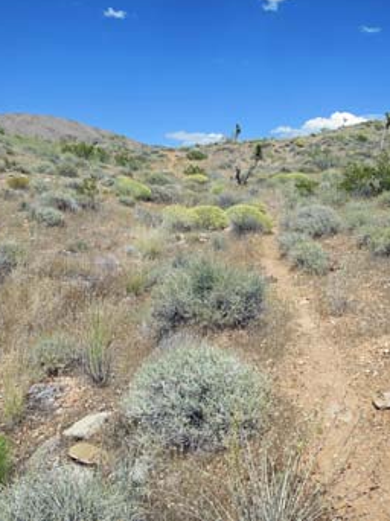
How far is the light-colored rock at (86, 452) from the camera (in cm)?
345.7
